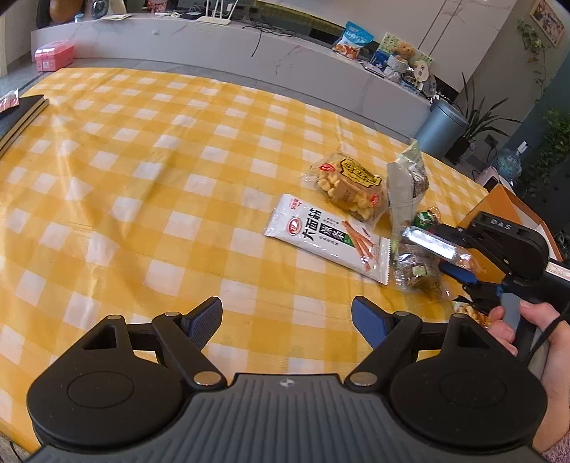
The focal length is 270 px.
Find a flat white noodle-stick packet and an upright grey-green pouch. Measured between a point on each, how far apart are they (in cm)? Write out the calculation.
Flat white noodle-stick packet: at (328, 237), depth: about 27.0 cm
Upright grey-green pouch: at (406, 185), depth: about 27.4 cm
Gap in the image plane: about 10.8 cm
Depth gap = 27.4 - 27.0 = 0.4 cm
Distance = sqrt(gap in the image plane^2 + depth gap^2) = sqrt(10.8^2 + 0.4^2) = 10.8 cm
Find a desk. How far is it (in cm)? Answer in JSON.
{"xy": [143, 178], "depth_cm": 24.9}
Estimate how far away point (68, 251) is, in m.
0.177
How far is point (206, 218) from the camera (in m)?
0.249
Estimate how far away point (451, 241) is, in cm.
24.7
